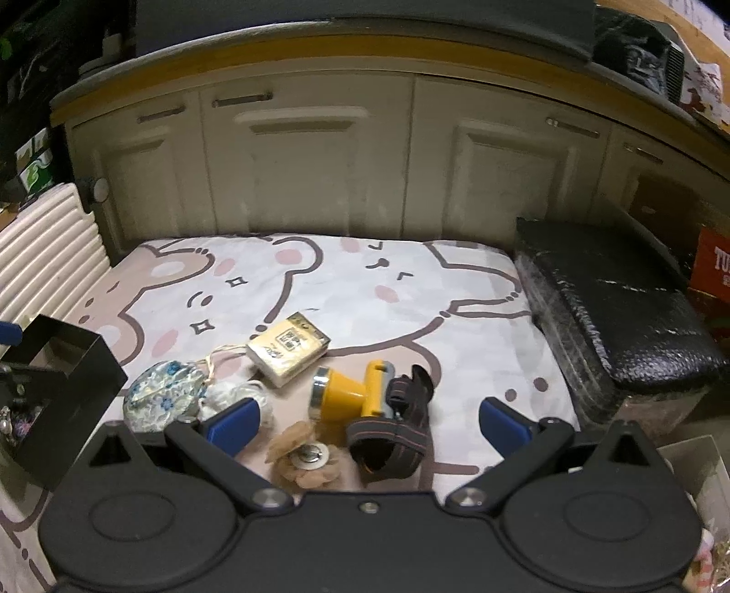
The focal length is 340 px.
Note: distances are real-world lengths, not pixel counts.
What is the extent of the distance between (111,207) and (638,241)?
1037mm

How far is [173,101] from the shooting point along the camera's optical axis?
42.2 centimetres

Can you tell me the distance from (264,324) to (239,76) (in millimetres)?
387

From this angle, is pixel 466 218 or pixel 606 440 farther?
pixel 466 218

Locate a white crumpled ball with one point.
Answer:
(228,395)

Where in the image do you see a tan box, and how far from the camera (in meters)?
[289,347], 0.336 meters

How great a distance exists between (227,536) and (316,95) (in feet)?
1.78

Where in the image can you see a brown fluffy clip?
[306, 454]

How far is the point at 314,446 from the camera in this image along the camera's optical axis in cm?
26.7

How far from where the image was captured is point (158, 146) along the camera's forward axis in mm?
476

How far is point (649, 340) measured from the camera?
292 mm

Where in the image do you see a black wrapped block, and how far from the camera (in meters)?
[616,310], 0.330 meters

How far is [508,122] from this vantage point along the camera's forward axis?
44.0 cm

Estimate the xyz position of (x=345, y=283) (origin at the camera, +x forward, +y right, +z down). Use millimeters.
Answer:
(473, -39, -44)

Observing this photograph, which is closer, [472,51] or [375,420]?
[375,420]

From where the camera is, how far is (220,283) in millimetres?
466

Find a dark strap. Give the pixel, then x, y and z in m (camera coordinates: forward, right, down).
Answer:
(388,438), at (0.233, 0.011, 0.088)

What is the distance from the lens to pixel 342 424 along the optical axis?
279 millimetres

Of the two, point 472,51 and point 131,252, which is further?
point 131,252

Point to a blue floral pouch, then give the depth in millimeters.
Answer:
(162,399), 271 millimeters

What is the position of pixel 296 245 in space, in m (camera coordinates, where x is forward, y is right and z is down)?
(0.547, -0.127, -0.116)

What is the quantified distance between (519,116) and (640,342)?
0.38 metres

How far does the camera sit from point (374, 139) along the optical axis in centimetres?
48.1
